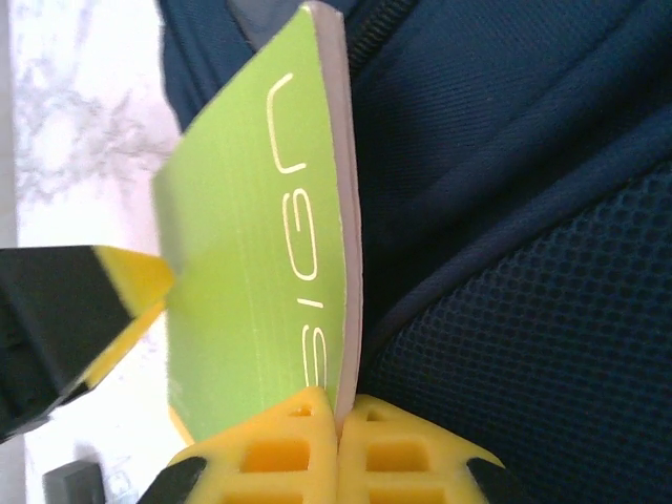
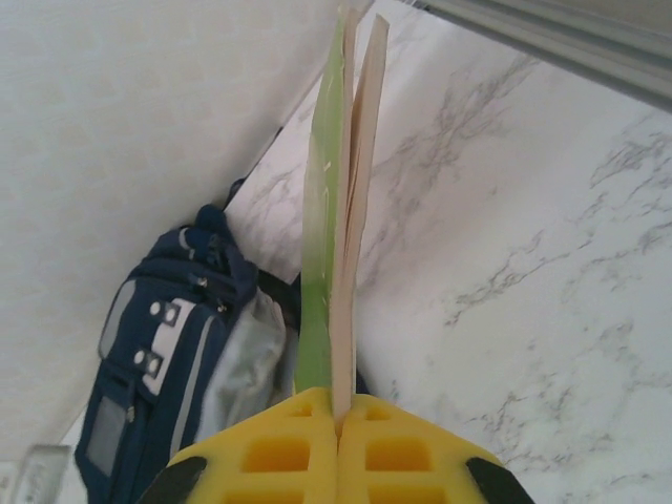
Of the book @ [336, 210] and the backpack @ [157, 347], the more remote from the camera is the backpack.
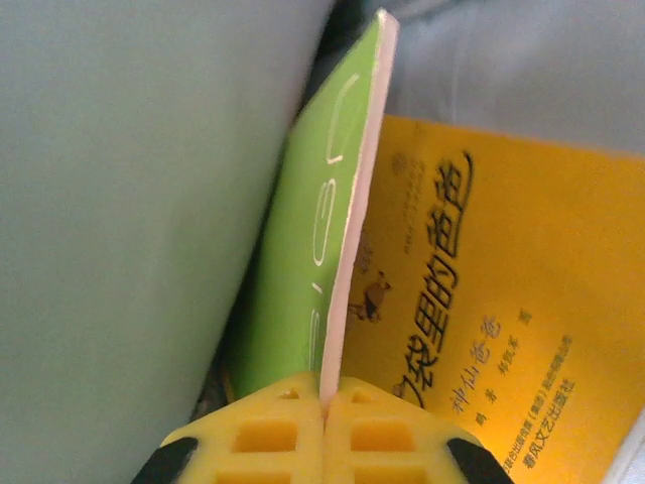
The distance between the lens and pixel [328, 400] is three inches.
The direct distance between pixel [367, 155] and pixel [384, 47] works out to one inch.
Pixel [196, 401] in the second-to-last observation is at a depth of sixteen inches.
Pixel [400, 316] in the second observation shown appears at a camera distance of fourteen inches.
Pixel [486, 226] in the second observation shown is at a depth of thirteen inches.
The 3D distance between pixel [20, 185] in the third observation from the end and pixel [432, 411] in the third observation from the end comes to twenty-one inches.
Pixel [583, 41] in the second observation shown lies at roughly twelve inches from the camera.
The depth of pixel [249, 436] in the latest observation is three inches.
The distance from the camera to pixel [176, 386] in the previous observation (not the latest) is seventeen inches.
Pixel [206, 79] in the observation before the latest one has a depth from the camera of nineteen inches.
